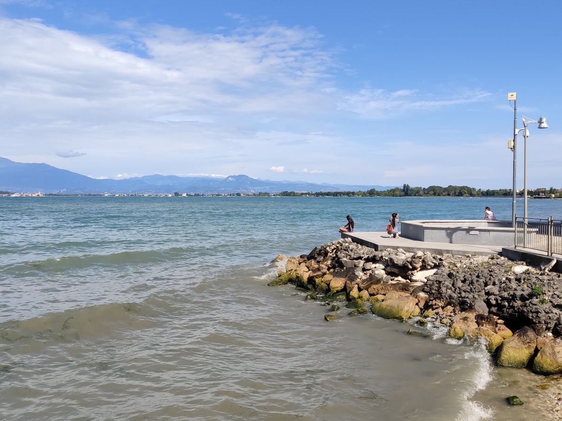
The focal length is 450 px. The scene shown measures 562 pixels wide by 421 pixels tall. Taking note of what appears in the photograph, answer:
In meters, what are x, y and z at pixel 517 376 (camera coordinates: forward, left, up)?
(8.27, -4.48, -3.15)

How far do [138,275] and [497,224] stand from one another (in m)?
17.0

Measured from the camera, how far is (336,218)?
2357 inches

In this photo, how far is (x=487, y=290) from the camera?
11.5 m

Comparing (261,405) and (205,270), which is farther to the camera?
(205,270)

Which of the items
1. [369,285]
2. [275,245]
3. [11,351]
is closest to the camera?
[11,351]

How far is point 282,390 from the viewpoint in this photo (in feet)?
26.7

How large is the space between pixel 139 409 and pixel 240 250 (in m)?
19.7

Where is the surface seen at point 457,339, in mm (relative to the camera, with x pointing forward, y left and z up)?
(10208, -4101, -3013)

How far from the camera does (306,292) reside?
16303mm

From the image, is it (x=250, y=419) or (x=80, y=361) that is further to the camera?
(x=80, y=361)

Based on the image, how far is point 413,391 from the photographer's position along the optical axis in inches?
314

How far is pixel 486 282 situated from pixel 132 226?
37.6 meters

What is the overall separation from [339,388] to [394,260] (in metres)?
8.33

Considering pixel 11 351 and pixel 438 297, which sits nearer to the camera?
pixel 11 351

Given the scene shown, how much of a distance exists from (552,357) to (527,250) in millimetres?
6630

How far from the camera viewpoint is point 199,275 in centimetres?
1893

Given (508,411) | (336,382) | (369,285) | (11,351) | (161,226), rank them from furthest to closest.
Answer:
(161,226) > (369,285) > (11,351) > (336,382) > (508,411)

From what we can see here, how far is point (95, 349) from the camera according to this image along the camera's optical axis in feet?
34.4

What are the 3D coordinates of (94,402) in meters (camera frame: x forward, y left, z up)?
(7.84, 3.22, -3.33)

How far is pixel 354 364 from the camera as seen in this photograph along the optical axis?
30.6 feet

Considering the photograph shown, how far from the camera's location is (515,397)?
730 cm

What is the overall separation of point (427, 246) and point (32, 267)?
1718 centimetres
